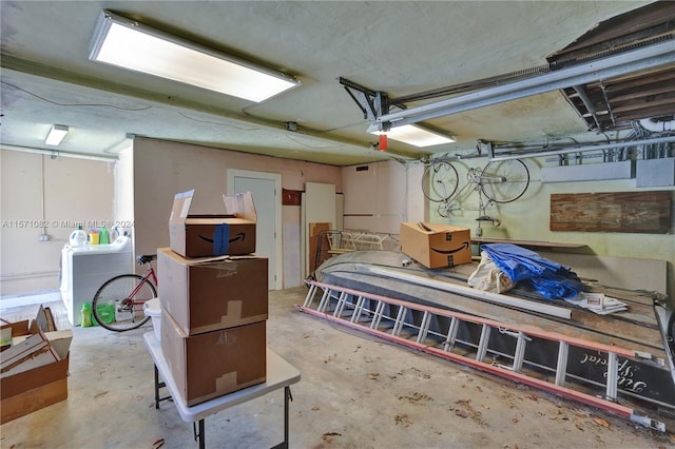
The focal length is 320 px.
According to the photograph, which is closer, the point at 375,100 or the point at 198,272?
the point at 198,272

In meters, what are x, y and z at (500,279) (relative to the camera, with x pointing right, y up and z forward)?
(1.62, -0.55, 3.18)

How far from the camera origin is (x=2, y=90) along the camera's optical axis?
8.04 ft

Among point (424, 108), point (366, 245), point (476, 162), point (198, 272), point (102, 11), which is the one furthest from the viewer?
point (366, 245)

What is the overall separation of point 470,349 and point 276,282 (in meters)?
3.48

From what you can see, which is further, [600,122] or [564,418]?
[600,122]

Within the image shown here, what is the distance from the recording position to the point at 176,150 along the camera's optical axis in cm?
447

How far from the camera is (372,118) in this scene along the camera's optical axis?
2.75 m

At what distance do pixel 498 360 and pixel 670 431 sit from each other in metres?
1.12

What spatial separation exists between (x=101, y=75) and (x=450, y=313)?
136 inches

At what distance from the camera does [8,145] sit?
4492mm

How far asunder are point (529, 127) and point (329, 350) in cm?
331

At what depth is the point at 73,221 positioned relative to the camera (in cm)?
551

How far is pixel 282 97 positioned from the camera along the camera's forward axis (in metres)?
2.80

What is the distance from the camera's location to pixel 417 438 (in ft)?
6.35

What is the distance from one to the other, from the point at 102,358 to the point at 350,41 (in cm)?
341

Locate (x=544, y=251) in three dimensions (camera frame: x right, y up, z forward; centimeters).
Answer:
(279, -36, 432)

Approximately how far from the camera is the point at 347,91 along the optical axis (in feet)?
8.48

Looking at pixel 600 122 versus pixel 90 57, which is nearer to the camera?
pixel 90 57

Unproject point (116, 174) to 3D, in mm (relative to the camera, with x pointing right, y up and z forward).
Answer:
(-3644, 826, 5297)

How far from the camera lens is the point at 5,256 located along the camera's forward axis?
196 inches

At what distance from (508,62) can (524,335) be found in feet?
6.81

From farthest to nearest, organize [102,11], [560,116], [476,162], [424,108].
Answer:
1. [476,162]
2. [560,116]
3. [424,108]
4. [102,11]
